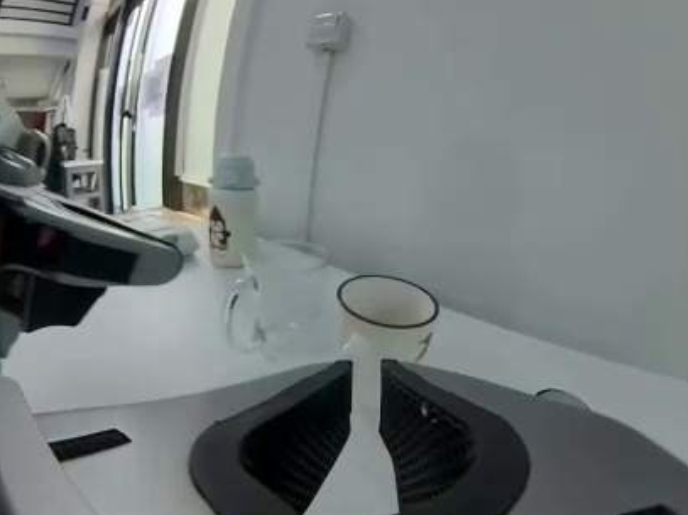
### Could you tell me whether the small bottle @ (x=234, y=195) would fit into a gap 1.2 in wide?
no

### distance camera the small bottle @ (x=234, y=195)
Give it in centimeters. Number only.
36.9

